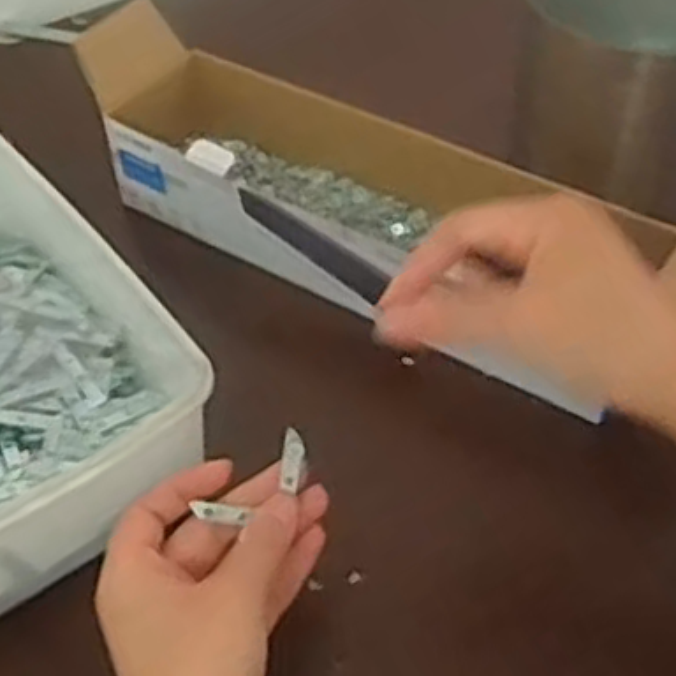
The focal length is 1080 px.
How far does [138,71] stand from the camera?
0.66 meters

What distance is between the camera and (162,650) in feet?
1.28

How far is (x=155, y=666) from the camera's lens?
15.42 inches

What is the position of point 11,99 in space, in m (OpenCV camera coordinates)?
(-0.242, -0.177, 0.793)

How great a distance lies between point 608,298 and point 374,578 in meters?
0.17

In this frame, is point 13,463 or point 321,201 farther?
point 321,201

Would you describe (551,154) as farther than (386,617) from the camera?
Yes

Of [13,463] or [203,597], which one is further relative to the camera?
[13,463]

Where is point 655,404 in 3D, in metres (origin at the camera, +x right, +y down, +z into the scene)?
(0.119, 0.025, 0.405)

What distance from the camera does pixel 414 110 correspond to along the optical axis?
93.9cm

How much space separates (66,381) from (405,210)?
22.2cm

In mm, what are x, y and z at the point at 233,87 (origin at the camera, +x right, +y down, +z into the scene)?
(-67, -160, 684)

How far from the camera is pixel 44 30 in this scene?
2.797 ft

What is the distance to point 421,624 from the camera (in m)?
0.48

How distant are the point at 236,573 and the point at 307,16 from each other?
61.0 cm

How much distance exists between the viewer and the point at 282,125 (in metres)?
0.68

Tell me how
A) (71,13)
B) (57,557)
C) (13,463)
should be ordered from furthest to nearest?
(71,13)
(13,463)
(57,557)

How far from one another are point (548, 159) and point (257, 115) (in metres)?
0.19

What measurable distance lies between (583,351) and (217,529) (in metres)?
0.17

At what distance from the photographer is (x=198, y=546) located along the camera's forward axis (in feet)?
1.50

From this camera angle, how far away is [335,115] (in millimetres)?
649

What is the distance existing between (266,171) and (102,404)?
21.5cm

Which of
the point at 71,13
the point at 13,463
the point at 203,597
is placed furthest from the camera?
the point at 71,13
